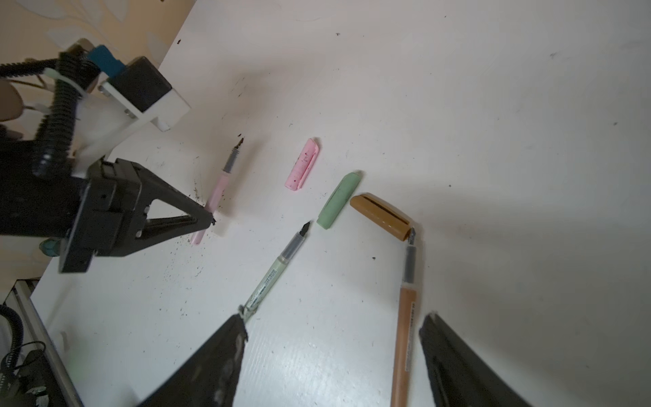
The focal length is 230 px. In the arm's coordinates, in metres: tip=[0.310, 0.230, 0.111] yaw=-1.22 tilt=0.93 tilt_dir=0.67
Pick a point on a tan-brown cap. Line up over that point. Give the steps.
Tan-brown cap: at (382, 214)
Where the gripper would land: (380, 314)
Error right in the image ≈ 0.011 m
Error up in the image ≈ 0.073 m
Image right, in the arm's axes = (cos(yaw), sin(yaw)) = (cos(-1.22), sin(-1.22)) = (0.344, -0.939)
Image up, in the arm's axes = (-sin(yaw), cos(yaw)) = (0.939, 0.344)
Move = error right · image right + error up · image up = 0.011 · (0.344, -0.939) + 0.073 · (0.939, 0.344) = (0.072, 0.015) m
Goal = tip + move = (0.310, 0.230) + (0.072, 0.015) = (0.382, 0.245) m
Length of the move = √(0.072² + 0.015²) = 0.074 m
Already lined up (within 0.02 m)? 0.074 ≥ 0.02, so no
